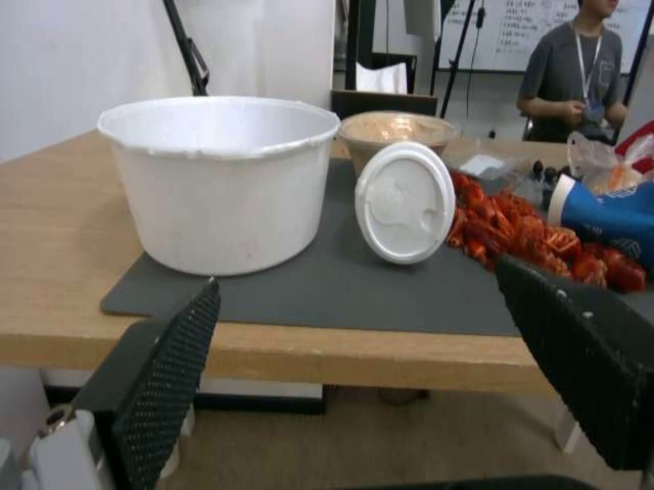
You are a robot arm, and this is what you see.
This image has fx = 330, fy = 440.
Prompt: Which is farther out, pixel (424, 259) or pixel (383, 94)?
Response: pixel (383, 94)

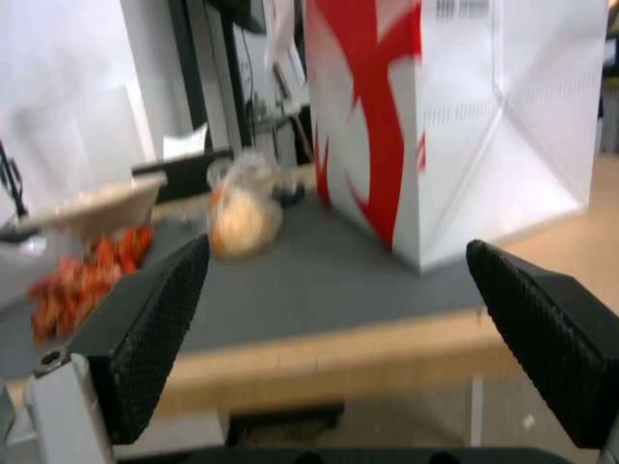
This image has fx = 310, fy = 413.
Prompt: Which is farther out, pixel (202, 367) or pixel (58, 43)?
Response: pixel (58, 43)

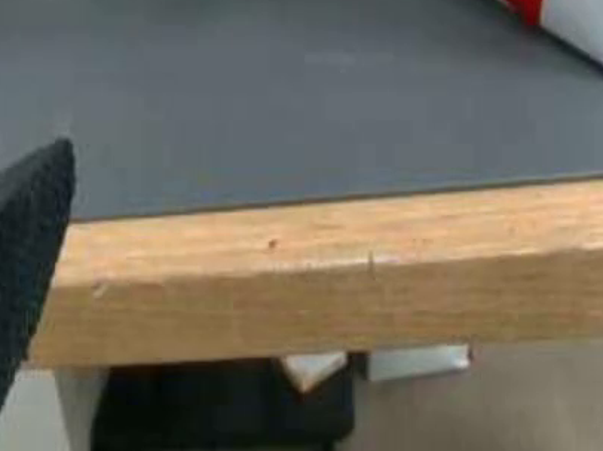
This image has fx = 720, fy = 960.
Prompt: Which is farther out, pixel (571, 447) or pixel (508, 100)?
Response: pixel (571, 447)

